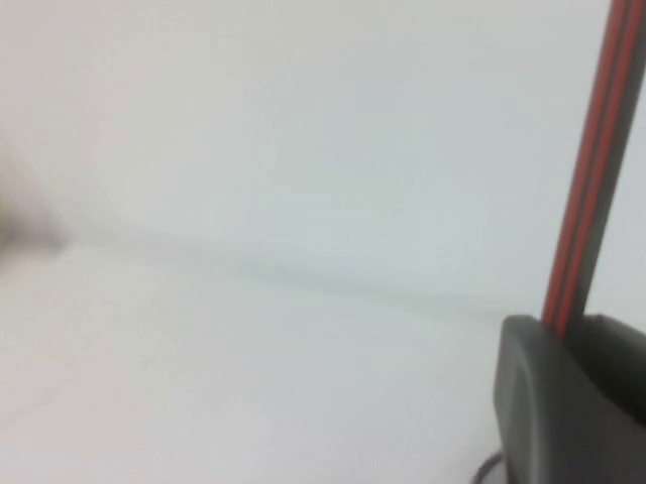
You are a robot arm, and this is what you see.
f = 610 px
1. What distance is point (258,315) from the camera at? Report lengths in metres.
About 0.677 metres
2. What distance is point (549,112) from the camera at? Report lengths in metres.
About 0.498 metres
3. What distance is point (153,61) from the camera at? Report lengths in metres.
About 0.661 metres
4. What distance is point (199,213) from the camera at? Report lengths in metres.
About 0.746 metres
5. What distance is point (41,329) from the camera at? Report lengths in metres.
About 0.715 metres
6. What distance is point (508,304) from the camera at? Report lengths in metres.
About 0.605 metres
